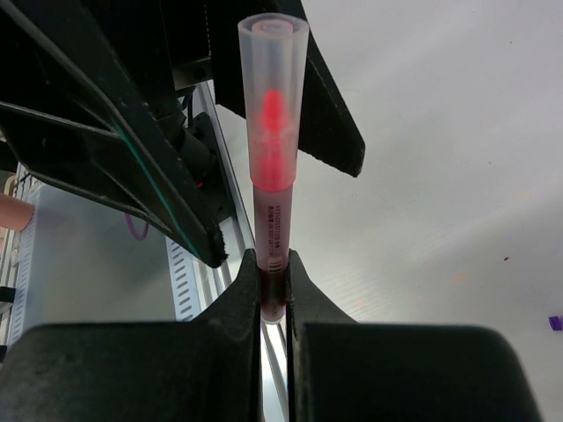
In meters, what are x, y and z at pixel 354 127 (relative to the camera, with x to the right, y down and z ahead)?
(0.024, -0.027, 0.109)

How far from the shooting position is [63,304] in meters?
0.55

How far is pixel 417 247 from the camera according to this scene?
0.30 metres

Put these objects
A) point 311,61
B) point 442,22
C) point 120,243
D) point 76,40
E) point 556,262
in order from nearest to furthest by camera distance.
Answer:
point 76,40 → point 311,61 → point 556,262 → point 442,22 → point 120,243

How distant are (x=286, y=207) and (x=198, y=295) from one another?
13.69 inches

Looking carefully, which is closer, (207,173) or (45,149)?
(45,149)

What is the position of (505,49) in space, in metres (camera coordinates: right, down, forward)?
(0.220, -0.159, 0.332)

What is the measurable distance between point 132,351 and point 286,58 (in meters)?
0.06

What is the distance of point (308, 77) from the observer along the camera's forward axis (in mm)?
109

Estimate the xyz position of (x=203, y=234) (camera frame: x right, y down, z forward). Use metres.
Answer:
(-0.017, 0.005, 0.075)

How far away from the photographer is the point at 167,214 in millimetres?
81

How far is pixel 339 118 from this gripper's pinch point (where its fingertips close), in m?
0.07

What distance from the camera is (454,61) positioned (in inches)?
14.02

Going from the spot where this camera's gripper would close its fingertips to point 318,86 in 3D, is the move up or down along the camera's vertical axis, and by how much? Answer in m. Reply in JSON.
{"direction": "up", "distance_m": 0.060}

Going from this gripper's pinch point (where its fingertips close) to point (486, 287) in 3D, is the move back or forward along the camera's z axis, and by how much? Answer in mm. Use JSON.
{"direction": "forward", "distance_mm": 119}

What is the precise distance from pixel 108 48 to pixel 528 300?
0.30 metres

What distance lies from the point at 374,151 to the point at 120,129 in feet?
1.06

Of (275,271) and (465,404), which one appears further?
(275,271)

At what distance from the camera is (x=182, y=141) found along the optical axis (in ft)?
1.42

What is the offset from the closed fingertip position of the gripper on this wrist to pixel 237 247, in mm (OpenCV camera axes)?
(-49, 22, 263)

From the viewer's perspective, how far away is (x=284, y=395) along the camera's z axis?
1.035ft

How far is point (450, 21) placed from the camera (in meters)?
0.38

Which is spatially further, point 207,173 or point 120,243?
point 120,243

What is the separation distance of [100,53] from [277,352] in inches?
12.43

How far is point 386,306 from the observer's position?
30.1 centimetres

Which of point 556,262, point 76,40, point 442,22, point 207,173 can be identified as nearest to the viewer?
point 76,40

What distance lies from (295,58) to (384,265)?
27.6 centimetres
